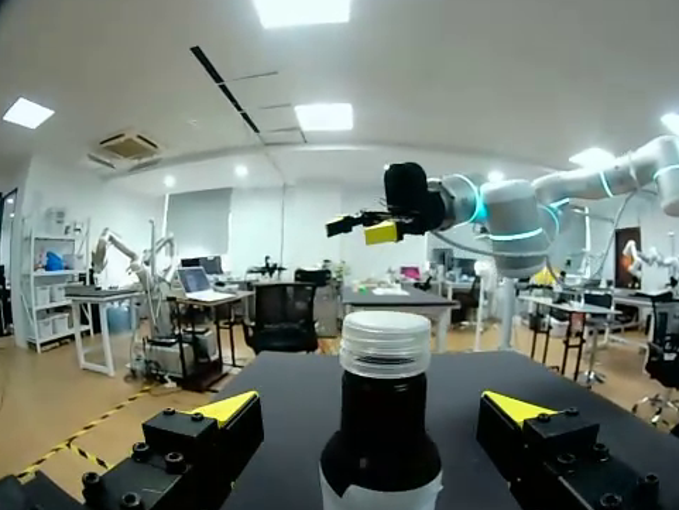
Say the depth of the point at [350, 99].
around 234.5 centimeters
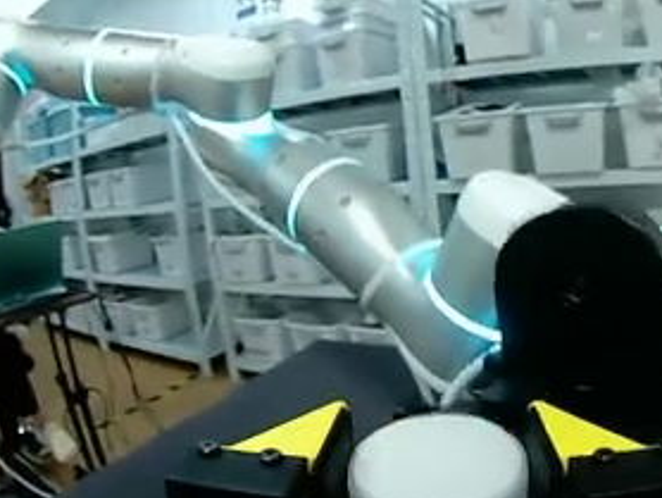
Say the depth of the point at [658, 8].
around 128.7 centimeters
